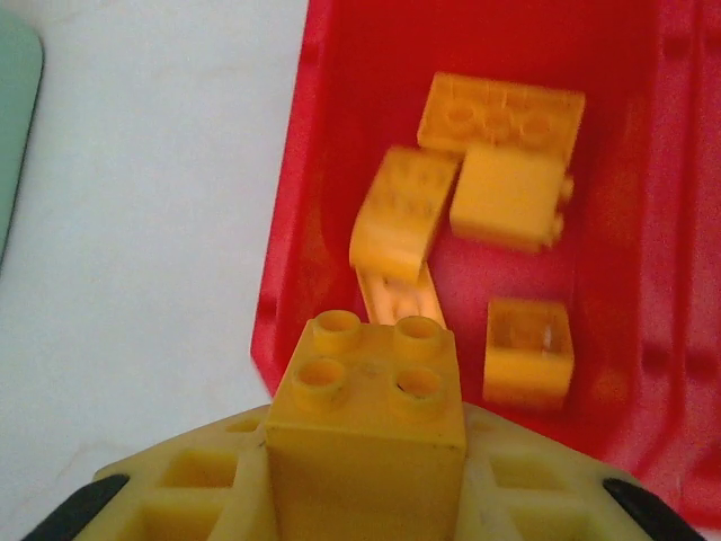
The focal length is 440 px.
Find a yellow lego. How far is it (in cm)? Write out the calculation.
Pixel: (397, 222)
Edge pixels: (379, 272), (422, 151)
Apparent span = √((422 − 379)² + (272 − 151)²) = 128 px
True span ≈ 5.6 cm
Depth = focal length × true span / apparent span = 440 × 5.6 / 128 = 19.2 cm
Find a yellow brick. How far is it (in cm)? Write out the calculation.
Pixel: (530, 346)
Edge pixels: (526, 406), (533, 301)
Apparent span = √((533 − 526)² + (406 − 301)²) = 105 px
True span ≈ 4.2 cm
Depth = focal length × true span / apparent span = 440 × 4.2 / 105 = 17.6 cm
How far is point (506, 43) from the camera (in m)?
0.169
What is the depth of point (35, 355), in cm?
26.3
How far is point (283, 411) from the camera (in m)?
0.071
